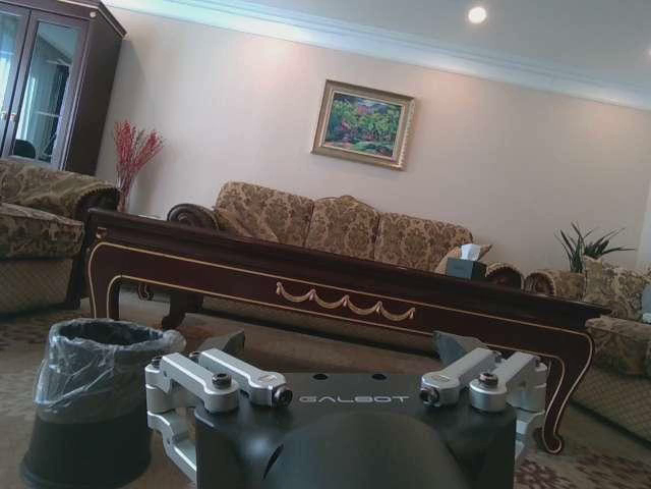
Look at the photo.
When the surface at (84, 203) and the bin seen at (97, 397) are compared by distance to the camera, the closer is the bin seen at (97, 397).
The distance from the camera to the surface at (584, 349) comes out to 1.29 m.
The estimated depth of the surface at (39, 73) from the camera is 3.02 m.
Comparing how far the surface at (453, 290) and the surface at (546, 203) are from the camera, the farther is the surface at (546, 203).
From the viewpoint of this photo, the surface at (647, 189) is 3.46 m away.
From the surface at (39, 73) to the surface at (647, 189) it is 5.10 m.
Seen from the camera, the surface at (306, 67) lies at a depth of 3.43 m.
